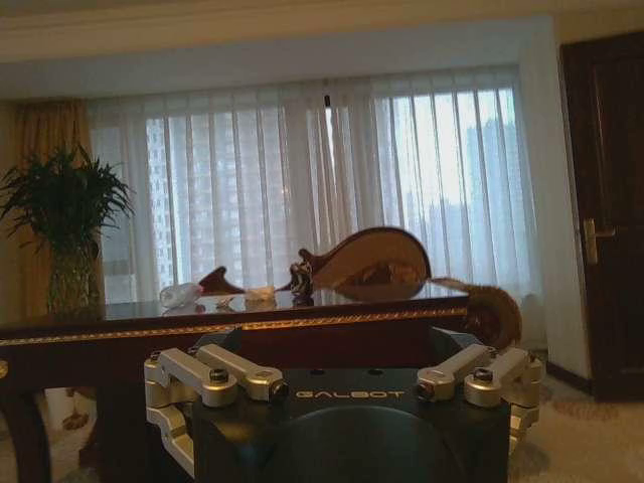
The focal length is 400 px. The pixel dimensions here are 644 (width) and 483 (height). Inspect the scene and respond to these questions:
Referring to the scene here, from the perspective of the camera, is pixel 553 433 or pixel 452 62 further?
pixel 452 62

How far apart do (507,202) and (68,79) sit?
3293 millimetres

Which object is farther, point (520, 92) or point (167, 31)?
point (520, 92)

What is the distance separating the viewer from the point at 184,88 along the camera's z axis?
2898 mm

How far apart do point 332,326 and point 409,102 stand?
2743 millimetres

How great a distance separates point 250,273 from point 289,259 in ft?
1.101

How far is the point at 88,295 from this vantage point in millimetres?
2430

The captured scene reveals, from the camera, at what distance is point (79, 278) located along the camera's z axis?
241.1 centimetres

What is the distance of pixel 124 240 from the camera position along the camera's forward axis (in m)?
3.168

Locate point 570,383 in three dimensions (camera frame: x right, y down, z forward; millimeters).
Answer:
(1534, 859, 2373)

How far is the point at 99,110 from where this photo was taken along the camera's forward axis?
3197 millimetres

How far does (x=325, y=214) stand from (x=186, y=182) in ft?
3.759

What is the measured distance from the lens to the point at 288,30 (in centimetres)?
225.1

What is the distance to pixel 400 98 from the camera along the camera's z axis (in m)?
3.182

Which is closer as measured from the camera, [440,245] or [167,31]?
[167,31]

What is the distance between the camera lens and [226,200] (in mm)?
3147

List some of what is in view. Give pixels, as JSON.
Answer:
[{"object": "wad", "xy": [260, 293]}]

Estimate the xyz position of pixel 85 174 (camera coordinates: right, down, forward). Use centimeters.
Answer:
(-136.9, -40.3, 228.8)
